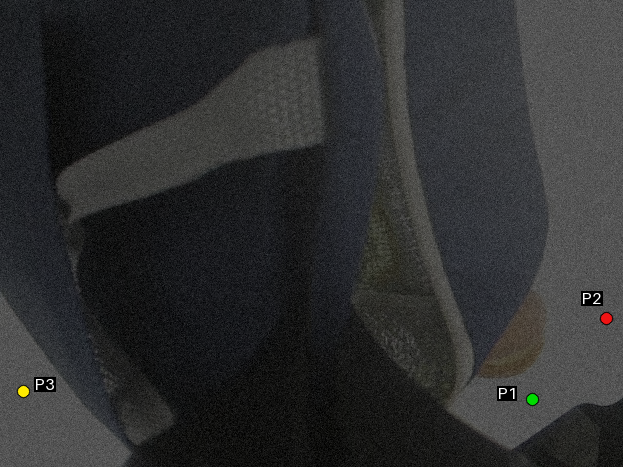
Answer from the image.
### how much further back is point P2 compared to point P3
about 170 mm

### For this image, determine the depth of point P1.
about 421 mm

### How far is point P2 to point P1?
about 109 mm

